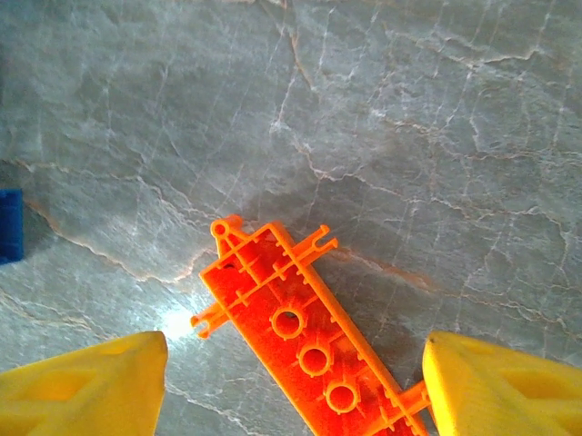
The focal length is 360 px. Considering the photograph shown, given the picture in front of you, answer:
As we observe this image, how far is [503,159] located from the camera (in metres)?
0.134

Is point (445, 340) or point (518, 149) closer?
point (445, 340)

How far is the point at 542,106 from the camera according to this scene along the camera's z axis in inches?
5.19

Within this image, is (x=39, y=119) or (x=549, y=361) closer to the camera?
(x=549, y=361)

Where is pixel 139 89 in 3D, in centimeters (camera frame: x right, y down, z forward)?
(-6.4, -5.2, 14.6)

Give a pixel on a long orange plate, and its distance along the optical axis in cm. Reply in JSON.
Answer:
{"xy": [305, 336], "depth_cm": 13.0}

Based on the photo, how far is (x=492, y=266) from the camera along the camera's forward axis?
13.7 centimetres

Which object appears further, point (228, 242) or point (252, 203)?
point (252, 203)

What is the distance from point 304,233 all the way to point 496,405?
9.1cm

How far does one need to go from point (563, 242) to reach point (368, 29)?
0.110m

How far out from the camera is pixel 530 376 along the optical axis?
0.230 ft

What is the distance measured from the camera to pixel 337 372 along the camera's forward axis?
0.418ft

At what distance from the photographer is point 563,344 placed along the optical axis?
0.136 m

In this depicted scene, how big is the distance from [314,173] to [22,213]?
12.8cm

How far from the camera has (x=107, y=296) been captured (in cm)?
15.2

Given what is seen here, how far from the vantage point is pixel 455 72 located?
0.440ft

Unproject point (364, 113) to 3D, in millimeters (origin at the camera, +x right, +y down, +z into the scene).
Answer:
(27, -39, 138)

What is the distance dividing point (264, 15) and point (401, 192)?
88 mm
